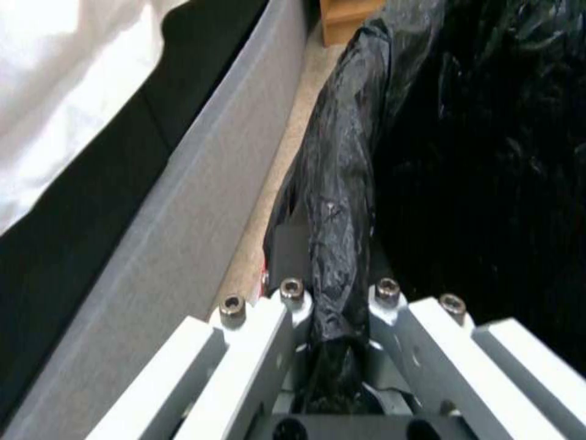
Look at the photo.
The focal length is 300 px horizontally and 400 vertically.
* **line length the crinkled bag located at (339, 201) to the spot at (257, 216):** 0.519 m
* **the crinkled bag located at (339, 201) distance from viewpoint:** 0.099 m
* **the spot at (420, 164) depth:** 0.180 m
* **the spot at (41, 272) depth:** 0.275 m
